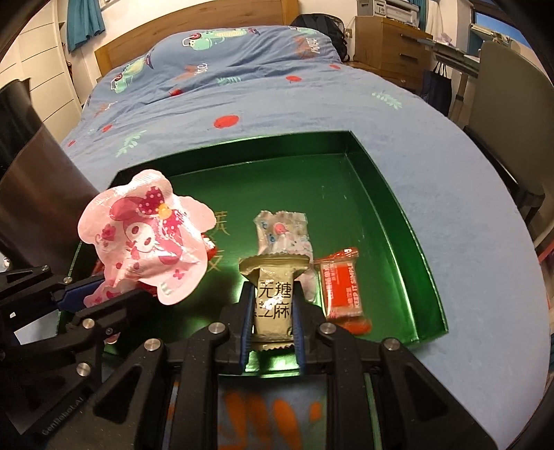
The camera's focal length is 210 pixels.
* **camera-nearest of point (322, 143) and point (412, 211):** point (412, 211)
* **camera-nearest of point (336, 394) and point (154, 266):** point (336, 394)
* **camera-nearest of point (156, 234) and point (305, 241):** point (156, 234)
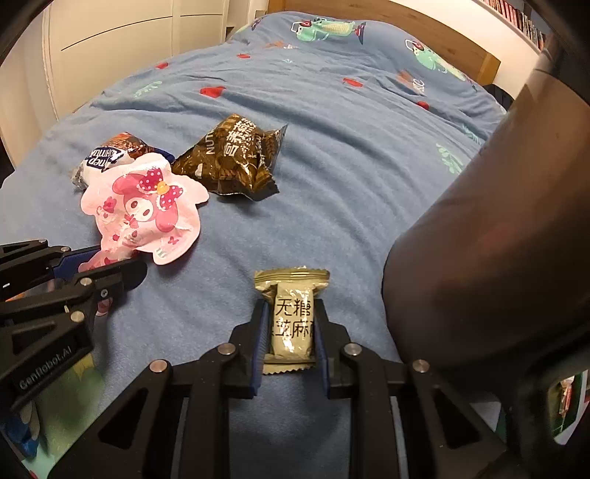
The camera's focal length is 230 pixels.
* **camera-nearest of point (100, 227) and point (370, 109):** point (100, 227)
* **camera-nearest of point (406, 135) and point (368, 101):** point (406, 135)
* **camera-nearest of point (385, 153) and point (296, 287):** point (296, 287)
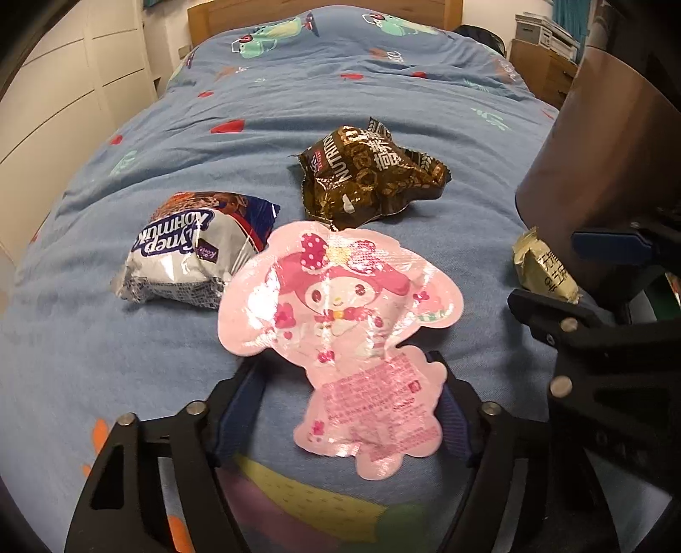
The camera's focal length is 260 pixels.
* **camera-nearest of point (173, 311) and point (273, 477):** point (273, 477)
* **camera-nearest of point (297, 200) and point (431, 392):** point (431, 392)
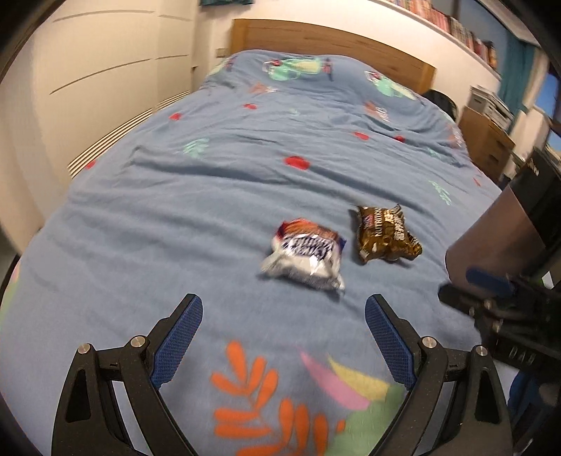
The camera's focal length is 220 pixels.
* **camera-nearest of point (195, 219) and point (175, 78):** point (195, 219)
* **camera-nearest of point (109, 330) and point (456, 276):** point (109, 330)
